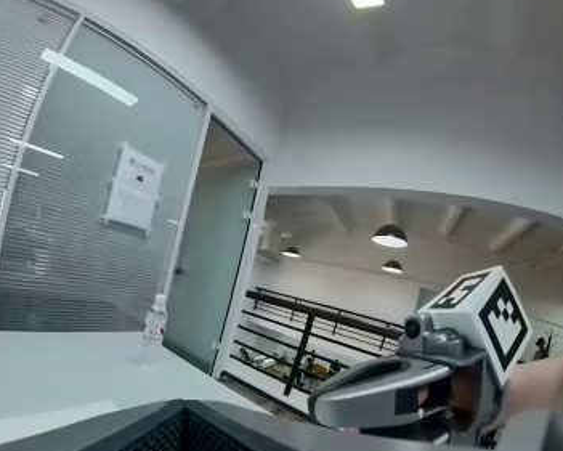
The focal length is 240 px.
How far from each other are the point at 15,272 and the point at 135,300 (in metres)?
0.759

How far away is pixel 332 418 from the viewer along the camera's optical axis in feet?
0.453

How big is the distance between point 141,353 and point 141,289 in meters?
0.920

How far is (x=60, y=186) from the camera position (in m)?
0.884

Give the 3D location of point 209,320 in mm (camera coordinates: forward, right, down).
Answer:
(2115, -650, 898)

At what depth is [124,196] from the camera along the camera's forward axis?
4.003 feet

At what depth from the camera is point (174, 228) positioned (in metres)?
1.566

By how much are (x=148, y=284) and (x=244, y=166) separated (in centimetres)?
155.4

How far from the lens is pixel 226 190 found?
2327 millimetres

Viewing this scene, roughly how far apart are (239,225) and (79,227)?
1.578 m

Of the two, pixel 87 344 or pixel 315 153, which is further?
pixel 315 153

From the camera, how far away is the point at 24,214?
718 mm

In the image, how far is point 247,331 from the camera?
2468 millimetres

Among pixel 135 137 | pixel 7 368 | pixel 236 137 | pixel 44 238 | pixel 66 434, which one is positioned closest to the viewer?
pixel 66 434

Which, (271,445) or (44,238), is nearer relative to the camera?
(271,445)

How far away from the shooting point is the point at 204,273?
210.8cm

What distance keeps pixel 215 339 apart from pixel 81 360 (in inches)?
74.46

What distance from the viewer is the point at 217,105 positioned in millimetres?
1945

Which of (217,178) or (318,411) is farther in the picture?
(217,178)

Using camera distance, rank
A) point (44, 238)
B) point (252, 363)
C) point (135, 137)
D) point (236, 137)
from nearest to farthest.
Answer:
point (44, 238) < point (135, 137) < point (236, 137) < point (252, 363)

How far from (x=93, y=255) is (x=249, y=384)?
1867mm

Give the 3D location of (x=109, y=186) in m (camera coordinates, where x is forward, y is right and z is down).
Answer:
(1.137, -0.921, -0.265)

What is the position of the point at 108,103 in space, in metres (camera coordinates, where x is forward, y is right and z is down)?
(1.115, -0.893, -0.761)
